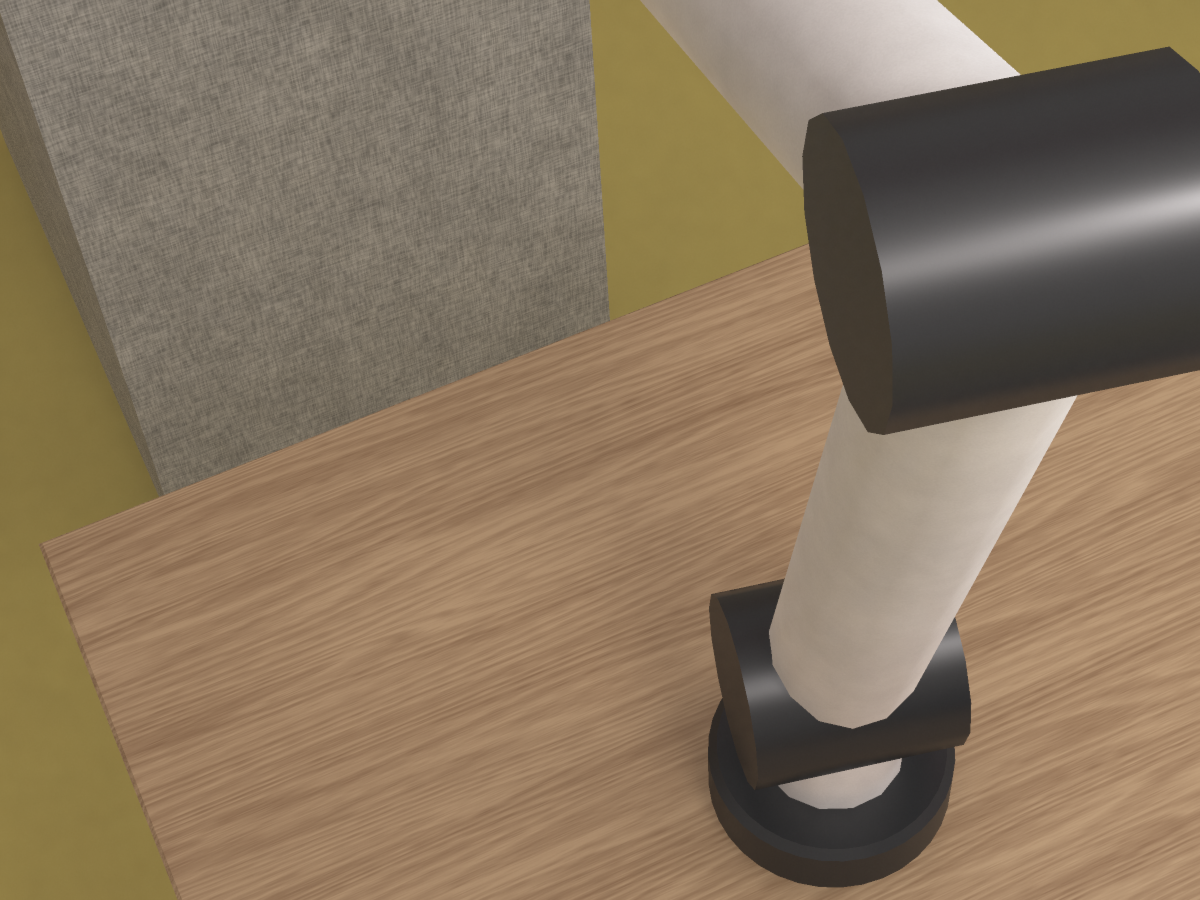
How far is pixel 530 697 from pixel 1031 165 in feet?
1.99

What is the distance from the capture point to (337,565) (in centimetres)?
119.2

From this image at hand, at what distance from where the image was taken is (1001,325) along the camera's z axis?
58.4 centimetres

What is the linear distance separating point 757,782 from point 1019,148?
472 mm

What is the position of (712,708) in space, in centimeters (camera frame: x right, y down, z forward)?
(5.4, 12.4, 113.5)

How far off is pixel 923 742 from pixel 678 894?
5.86 inches

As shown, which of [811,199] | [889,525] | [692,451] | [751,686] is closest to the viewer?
[811,199]

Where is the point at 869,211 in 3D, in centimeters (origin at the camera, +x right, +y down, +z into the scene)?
(6.6, -5.8, 57.8)

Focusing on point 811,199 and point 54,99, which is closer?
point 811,199

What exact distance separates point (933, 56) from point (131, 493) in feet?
5.43

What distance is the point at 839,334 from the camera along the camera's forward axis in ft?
2.11

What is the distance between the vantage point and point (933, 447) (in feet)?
2.23

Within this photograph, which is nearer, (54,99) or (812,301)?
(812,301)

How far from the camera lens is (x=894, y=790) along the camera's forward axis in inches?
42.00

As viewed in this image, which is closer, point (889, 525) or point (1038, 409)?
point (1038, 409)

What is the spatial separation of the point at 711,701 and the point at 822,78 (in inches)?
20.72

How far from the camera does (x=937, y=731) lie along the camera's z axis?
3.285 feet

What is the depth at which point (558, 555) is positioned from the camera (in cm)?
119.0

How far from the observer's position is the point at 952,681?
99.0 cm

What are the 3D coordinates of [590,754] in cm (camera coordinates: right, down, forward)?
(-0.4, 14.4, 112.4)

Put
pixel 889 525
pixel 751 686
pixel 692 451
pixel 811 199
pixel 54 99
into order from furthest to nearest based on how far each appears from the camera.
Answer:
1. pixel 54 99
2. pixel 692 451
3. pixel 751 686
4. pixel 889 525
5. pixel 811 199

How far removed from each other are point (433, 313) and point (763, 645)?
1.10 meters

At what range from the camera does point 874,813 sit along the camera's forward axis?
1.06m
